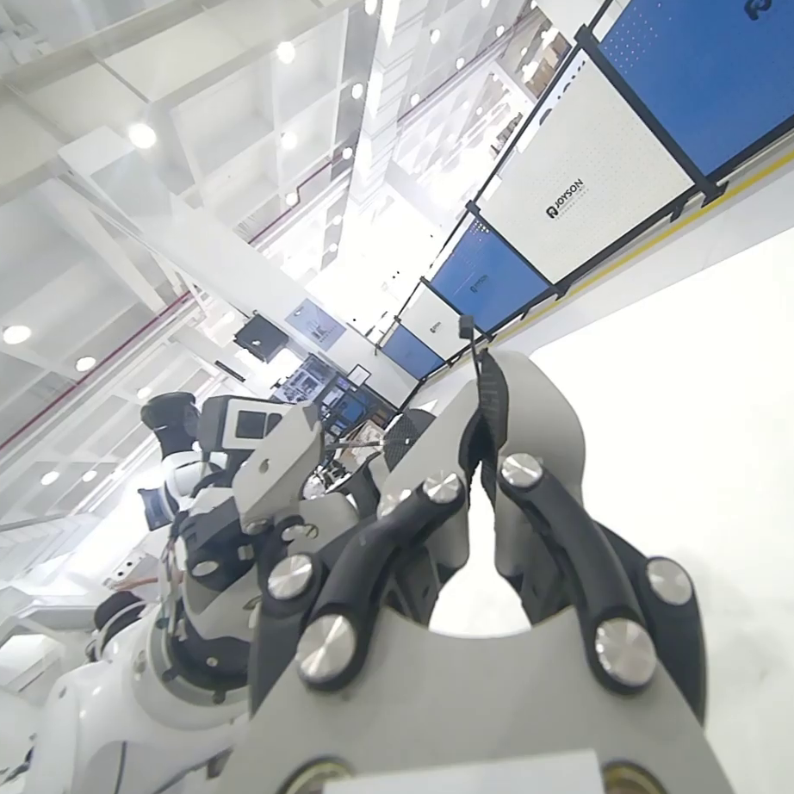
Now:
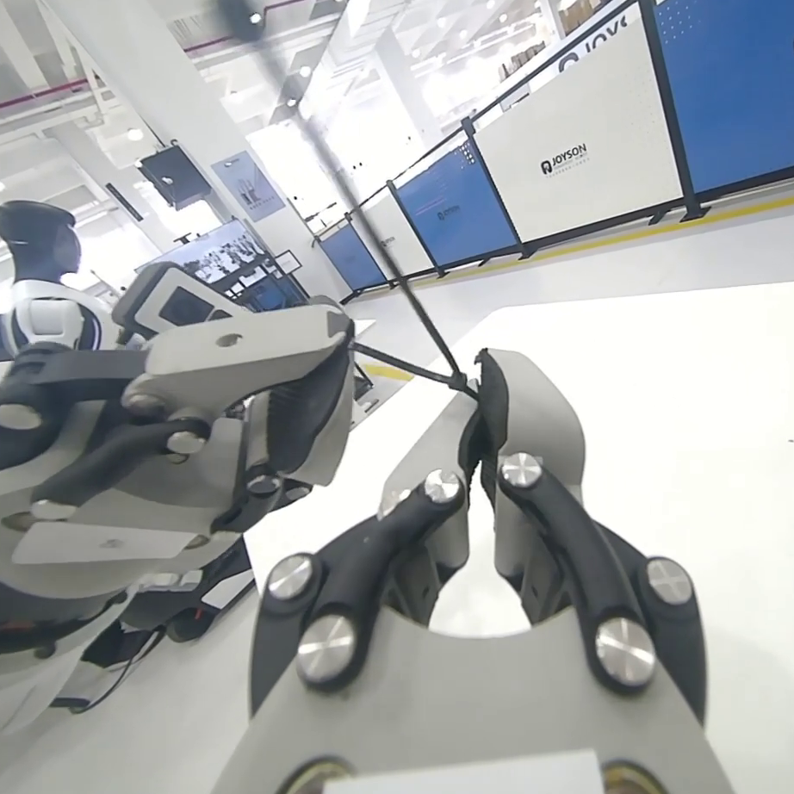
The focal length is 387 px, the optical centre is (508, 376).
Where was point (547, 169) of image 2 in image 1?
[553, 213]
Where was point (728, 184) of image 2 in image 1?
[736, 155]
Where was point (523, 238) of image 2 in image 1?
[553, 280]
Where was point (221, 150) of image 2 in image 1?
[289, 304]
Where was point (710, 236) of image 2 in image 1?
[737, 208]
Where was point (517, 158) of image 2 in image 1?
[524, 214]
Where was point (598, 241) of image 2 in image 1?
[625, 257]
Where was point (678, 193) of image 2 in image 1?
[688, 183]
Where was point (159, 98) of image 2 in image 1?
[240, 283]
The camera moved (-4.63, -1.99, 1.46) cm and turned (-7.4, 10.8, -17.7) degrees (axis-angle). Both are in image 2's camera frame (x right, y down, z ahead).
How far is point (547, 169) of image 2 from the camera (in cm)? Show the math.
Same point in image 1: (553, 213)
Lens distortion: small
Without the rotation = (553, 213) rotated by (7.4, -10.8, 17.7) degrees = (539, 166)
Shift in x = 539 - 547 = -8 px, too small to triangulate
Estimated depth: about 265.4 cm
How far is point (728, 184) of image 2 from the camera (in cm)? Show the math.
Same point in image 1: (736, 155)
Lens distortion: small
Without the rotation = (736, 155) rotated by (7.4, -10.8, 17.7) degrees = (719, 181)
Shift in x = 719 - 728 = -9 px, too small to triangulate
Estimated depth: about 206.3 cm
